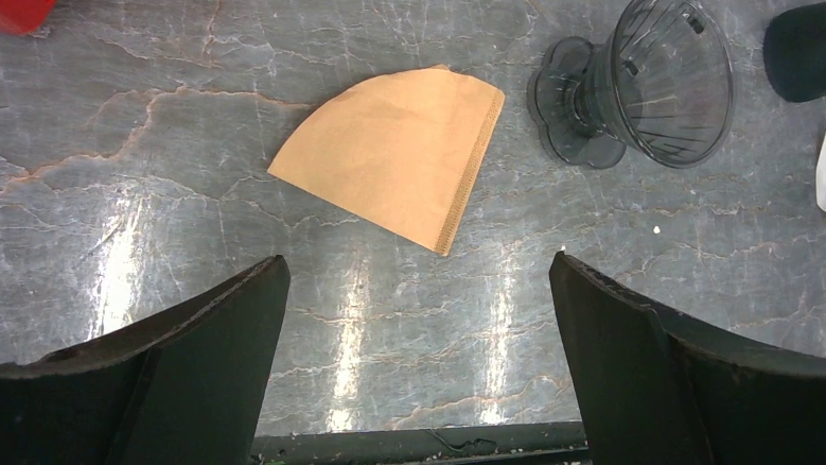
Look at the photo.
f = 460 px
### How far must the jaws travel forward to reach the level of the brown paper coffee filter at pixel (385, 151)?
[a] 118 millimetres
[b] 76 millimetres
a

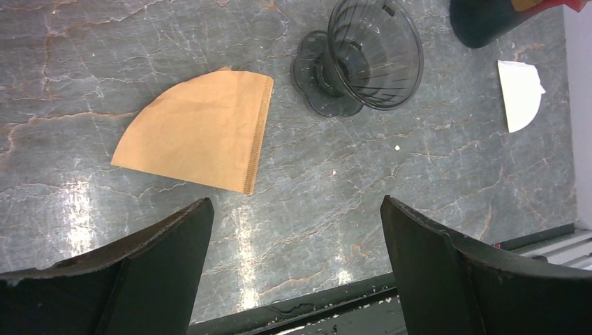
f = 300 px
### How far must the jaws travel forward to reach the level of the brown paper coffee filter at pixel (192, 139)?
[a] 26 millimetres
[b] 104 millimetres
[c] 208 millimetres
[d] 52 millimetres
b

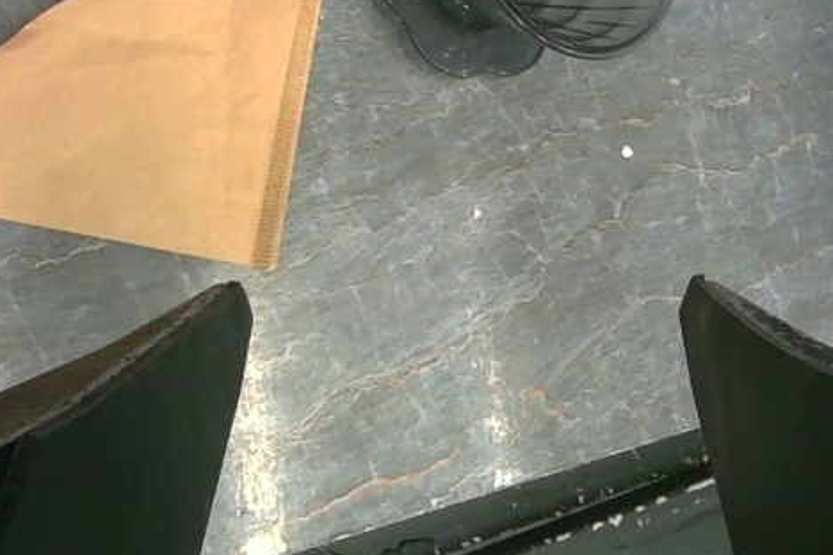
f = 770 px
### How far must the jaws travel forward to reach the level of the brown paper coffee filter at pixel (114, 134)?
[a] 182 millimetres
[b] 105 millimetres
b

